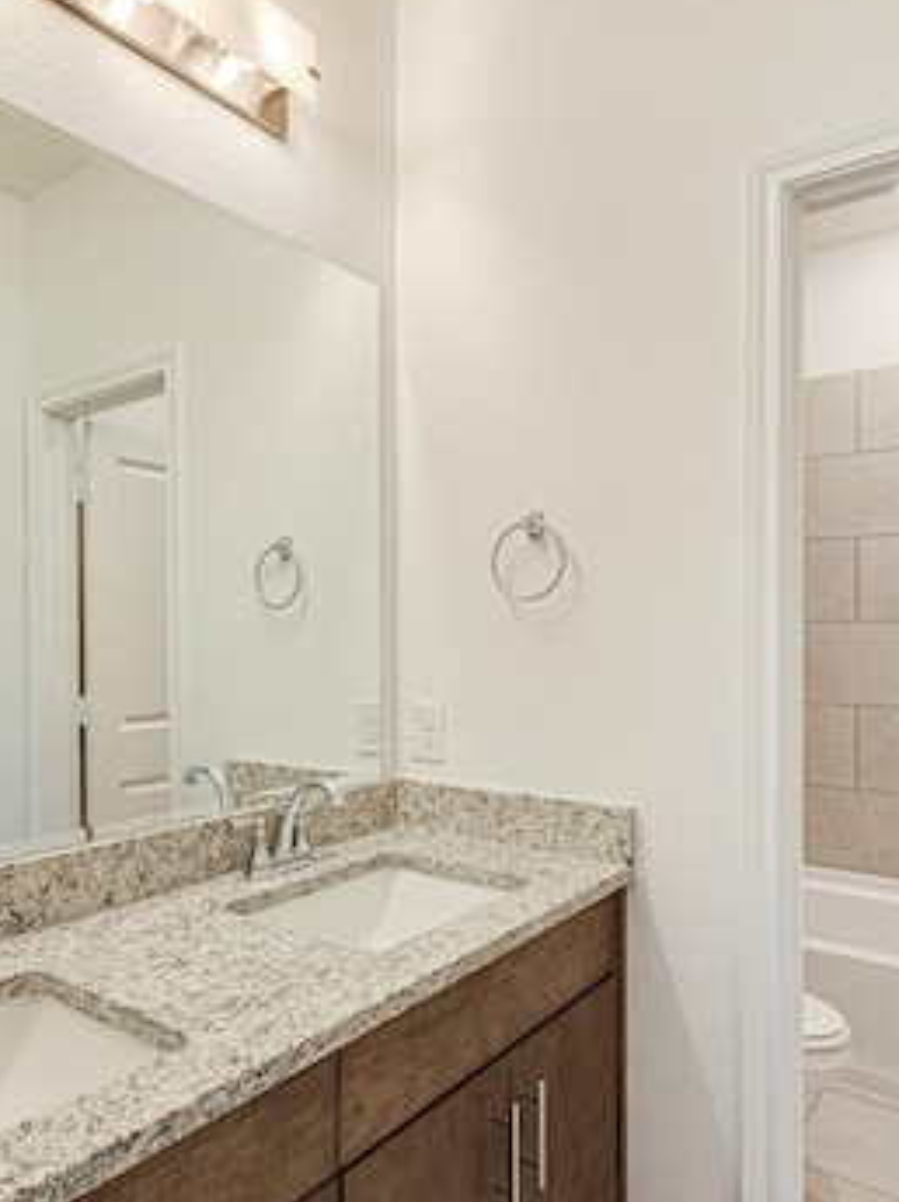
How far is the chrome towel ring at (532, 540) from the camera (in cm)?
173.4
